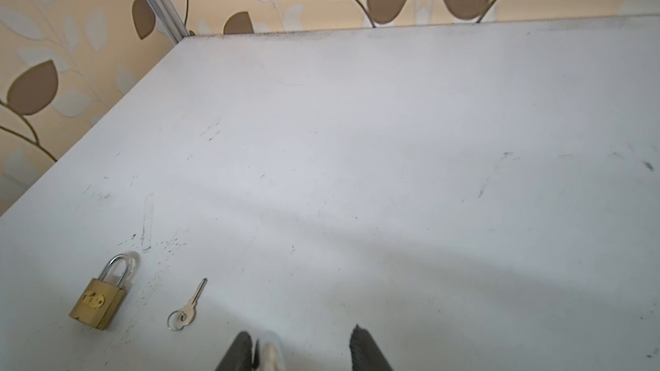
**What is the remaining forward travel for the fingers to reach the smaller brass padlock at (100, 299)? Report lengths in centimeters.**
14.7 centimeters

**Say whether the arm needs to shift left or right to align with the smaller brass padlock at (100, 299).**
left

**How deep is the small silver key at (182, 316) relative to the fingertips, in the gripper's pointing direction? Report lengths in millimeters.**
125 millimeters

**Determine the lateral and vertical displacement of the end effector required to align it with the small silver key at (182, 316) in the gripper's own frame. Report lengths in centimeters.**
left by 11.4 centimeters, then down by 13.5 centimeters

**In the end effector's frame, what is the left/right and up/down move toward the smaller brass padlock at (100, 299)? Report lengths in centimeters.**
left by 20.8 centimeters, then down by 13.7 centimeters

